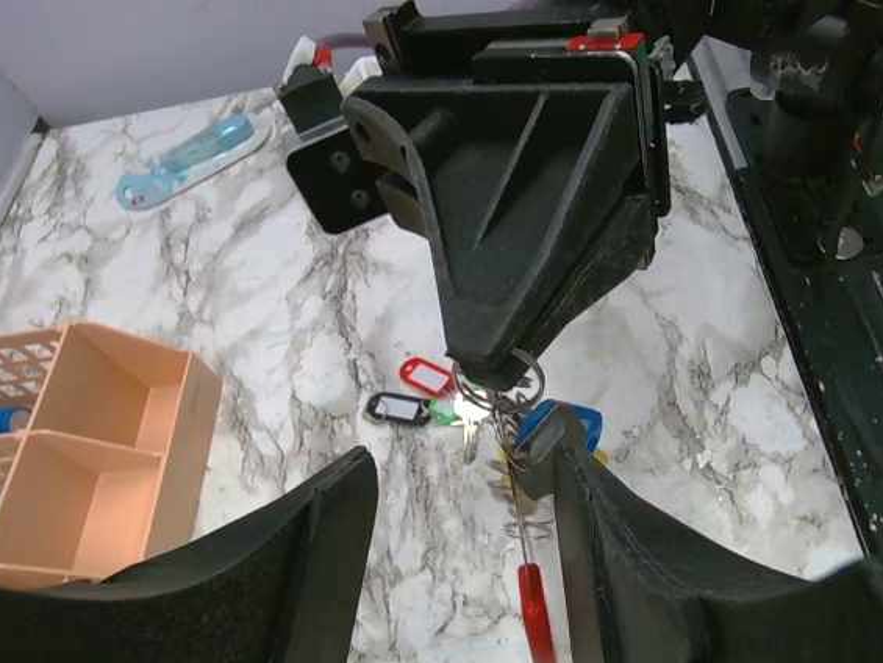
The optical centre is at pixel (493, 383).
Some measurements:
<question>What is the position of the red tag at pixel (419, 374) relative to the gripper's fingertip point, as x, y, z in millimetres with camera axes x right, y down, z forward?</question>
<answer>-46, -25, 294</answer>
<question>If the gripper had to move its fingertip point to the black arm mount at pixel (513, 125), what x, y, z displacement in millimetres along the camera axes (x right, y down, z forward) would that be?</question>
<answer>13, -92, 25</answer>
